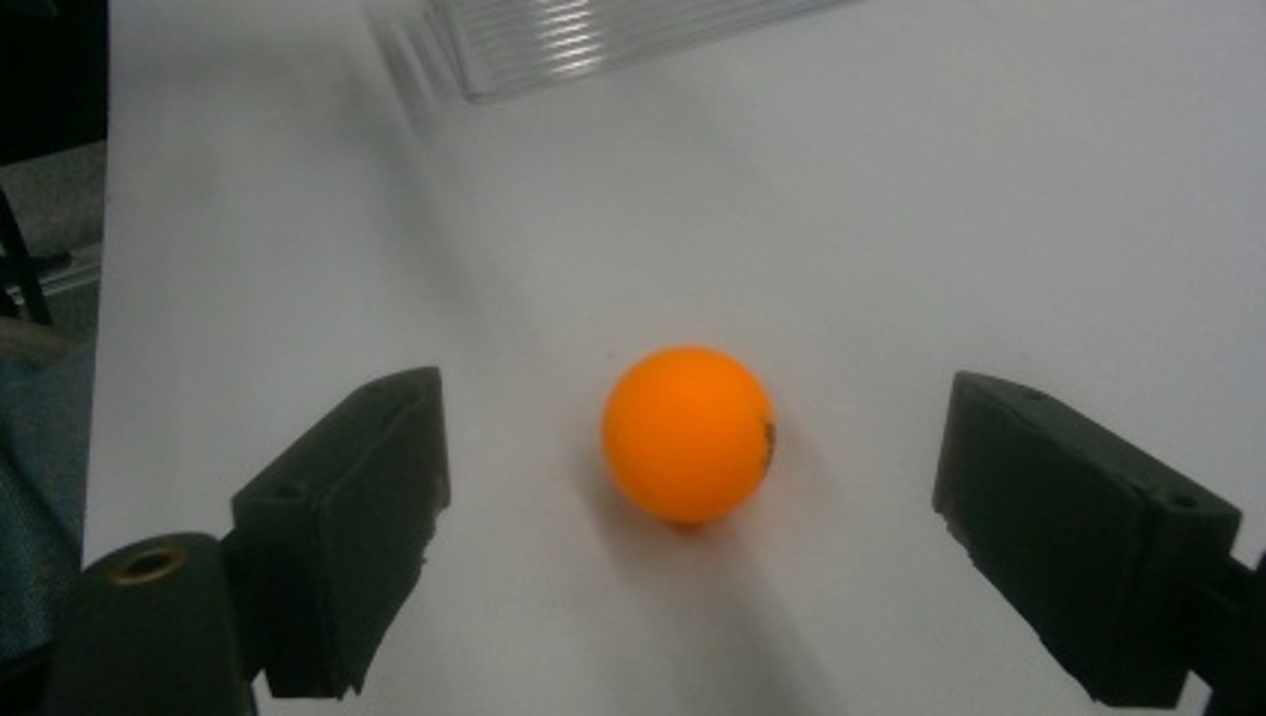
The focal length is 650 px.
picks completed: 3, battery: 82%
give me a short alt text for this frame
A wrist-camera view of open dark gripper jaws over a white surface.
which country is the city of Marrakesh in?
Marrakesh is in Morocco.
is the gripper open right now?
Yes, the two jaws are spread apart.
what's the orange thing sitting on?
The orange ball is on a white tabletop.
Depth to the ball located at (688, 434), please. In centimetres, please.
13.7
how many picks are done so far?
3 picks are completed.
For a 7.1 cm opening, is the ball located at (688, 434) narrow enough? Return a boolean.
true
